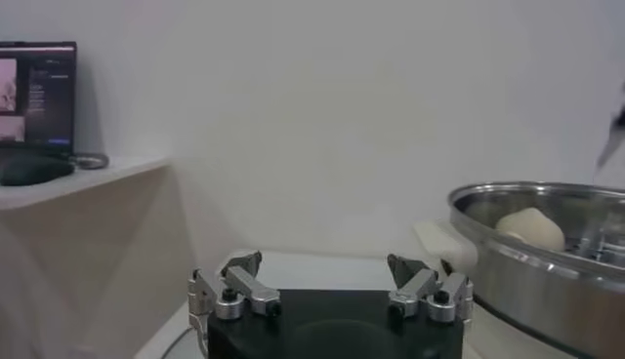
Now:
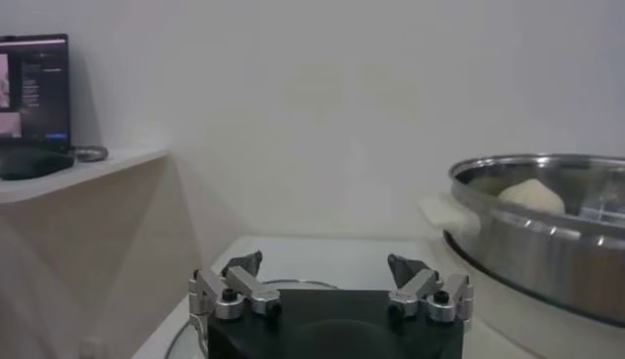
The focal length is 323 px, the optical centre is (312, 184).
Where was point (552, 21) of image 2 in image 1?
[555, 49]
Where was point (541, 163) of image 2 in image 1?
[541, 191]
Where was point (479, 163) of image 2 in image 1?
[479, 189]
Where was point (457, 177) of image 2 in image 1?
[456, 203]
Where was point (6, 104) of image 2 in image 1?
[11, 108]
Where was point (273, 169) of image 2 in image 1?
[273, 183]
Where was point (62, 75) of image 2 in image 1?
[69, 82]
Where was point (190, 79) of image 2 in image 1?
[195, 90]
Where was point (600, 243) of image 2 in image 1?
[598, 284]
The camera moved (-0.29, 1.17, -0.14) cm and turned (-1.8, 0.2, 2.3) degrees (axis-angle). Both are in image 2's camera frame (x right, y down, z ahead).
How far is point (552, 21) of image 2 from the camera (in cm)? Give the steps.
In image 1: (555, 49)
Lens distortion: small
Without the rotation = (555, 49) rotated by (1.8, -0.2, -2.3) degrees = (551, 27)
Parallax in y = 27 - 21 = 6 px, too small to triangulate
Depth ≈ 56.6 cm
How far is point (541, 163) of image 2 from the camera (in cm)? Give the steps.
In image 1: (541, 191)
Lens distortion: small
Without the rotation = (541, 191) rotated by (1.8, -0.2, -2.3) degrees = (539, 172)
Parallax in y = 172 - 163 = 9 px, too small to triangulate
Depth ≈ 42.5 cm
